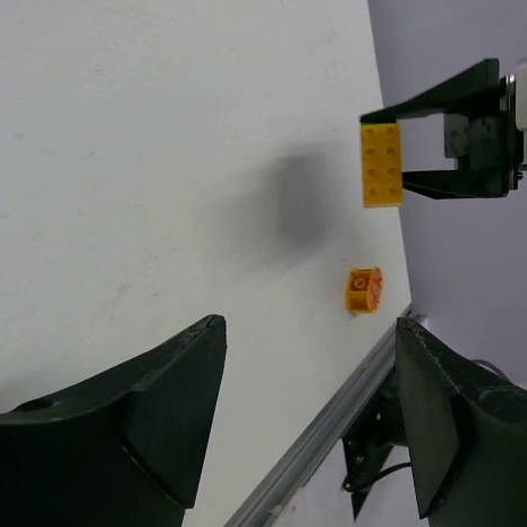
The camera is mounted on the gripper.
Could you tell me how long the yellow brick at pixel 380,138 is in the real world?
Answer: 67 millimetres.
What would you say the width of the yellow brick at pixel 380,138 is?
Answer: 30 millimetres.
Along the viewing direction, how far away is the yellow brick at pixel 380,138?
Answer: 359 millimetres.
